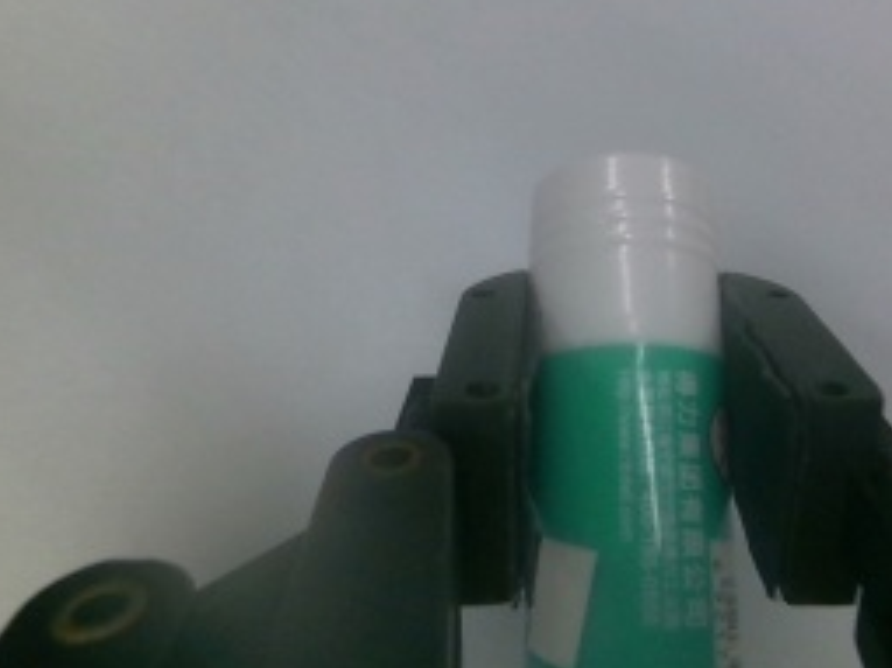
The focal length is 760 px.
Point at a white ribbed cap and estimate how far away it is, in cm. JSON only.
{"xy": [620, 222], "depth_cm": 9.5}
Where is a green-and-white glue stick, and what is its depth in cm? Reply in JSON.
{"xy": [631, 641], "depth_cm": 7.0}
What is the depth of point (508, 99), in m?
0.166
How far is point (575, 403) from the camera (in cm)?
8.4
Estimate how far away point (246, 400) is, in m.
0.134
